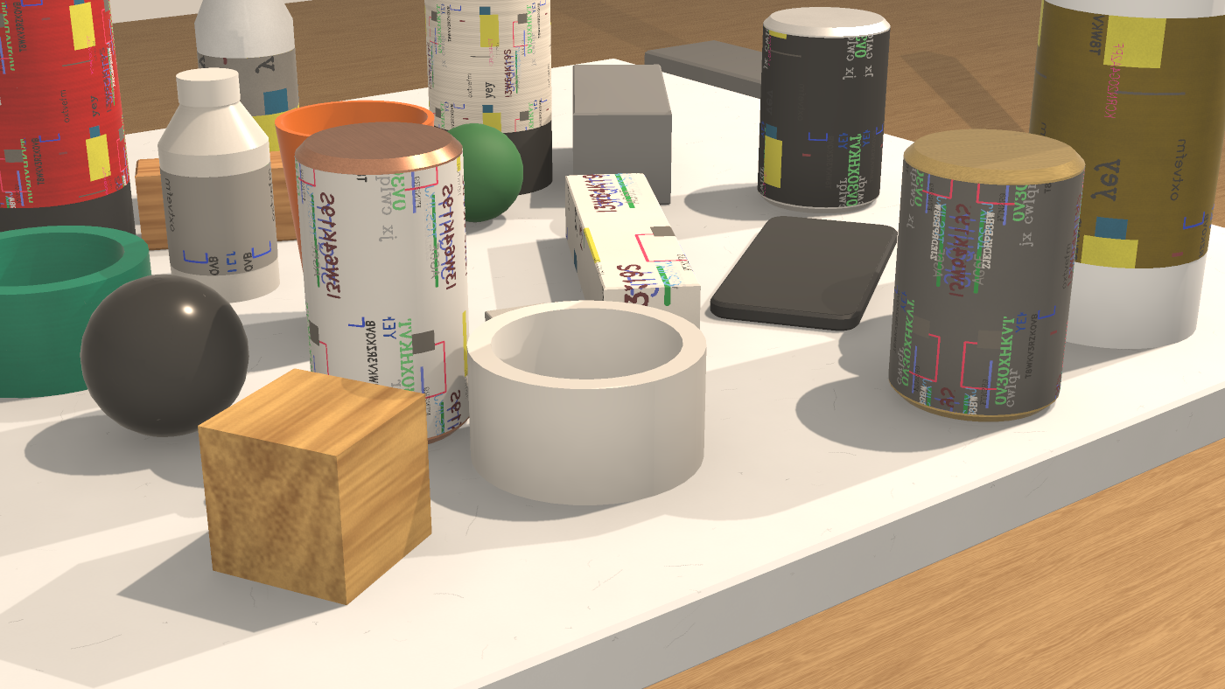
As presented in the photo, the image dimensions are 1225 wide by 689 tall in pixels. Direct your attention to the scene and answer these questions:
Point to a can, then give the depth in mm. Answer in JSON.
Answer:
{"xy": [822, 108], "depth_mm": 936}

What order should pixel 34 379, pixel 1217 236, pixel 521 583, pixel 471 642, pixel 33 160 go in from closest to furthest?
pixel 471 642 < pixel 521 583 < pixel 34 379 < pixel 33 160 < pixel 1217 236

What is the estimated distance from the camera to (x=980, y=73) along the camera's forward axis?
4444mm

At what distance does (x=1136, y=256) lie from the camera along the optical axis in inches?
29.42

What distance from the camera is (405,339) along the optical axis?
641 mm

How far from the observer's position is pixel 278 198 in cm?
90.4

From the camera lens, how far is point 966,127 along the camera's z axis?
12.755 feet

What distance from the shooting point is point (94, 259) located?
0.775 m

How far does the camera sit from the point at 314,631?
1.751ft

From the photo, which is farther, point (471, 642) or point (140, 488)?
point (140, 488)

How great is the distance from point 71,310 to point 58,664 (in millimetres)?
228

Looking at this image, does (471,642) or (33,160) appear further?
(33,160)

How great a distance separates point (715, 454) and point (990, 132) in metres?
0.188

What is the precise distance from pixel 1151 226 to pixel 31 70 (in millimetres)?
548

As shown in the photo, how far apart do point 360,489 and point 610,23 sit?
4.690 metres

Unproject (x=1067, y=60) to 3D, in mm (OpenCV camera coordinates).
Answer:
(205, -128, 735)

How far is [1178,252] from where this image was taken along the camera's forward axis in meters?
0.751

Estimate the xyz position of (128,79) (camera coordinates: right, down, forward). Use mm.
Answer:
(-1301, -713, 4368)
